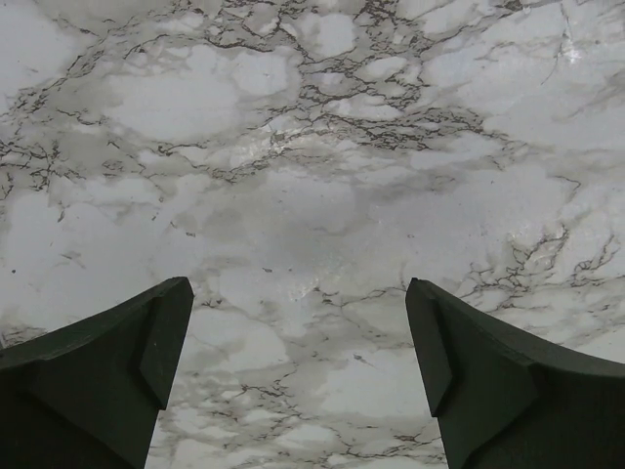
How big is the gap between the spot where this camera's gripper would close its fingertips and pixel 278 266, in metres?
0.09

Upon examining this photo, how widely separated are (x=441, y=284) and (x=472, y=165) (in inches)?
2.82

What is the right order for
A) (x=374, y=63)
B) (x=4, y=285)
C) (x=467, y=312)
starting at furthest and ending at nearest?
(x=4, y=285), (x=374, y=63), (x=467, y=312)

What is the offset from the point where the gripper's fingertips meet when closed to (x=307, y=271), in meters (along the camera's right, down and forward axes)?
(0.001, 0.001, 0.090)

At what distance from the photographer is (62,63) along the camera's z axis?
227mm

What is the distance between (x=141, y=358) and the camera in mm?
108

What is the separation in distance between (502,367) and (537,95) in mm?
176

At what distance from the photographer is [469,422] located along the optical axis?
94 mm

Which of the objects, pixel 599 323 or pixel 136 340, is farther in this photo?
pixel 599 323

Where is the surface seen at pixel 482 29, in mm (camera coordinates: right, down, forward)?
(85, -107, 193)

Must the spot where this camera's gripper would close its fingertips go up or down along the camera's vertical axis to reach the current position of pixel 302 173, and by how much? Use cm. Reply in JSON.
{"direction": "up", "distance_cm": 5.7}

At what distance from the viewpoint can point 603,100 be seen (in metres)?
0.19

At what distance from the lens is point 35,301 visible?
274 mm

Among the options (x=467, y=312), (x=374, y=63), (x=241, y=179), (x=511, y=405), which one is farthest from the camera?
(x=241, y=179)

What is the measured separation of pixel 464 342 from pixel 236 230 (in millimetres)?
169

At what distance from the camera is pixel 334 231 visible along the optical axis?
0.23m

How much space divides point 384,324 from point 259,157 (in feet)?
0.42

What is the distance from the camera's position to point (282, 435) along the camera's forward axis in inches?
10.80

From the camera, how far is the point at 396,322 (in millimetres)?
240

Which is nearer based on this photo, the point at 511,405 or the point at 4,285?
the point at 511,405

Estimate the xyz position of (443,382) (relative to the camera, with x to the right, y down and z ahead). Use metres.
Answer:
(0.038, 0.042, 0.112)

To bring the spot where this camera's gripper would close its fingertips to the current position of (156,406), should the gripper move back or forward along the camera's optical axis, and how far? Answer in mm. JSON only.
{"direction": "back", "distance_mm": 29}

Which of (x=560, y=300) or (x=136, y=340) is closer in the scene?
(x=136, y=340)

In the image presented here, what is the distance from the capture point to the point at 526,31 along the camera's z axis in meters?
0.19

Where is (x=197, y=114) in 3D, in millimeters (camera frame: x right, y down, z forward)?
(-69, -73, 224)

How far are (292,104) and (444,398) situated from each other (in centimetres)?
16.9

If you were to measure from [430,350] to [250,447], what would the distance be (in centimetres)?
21.3
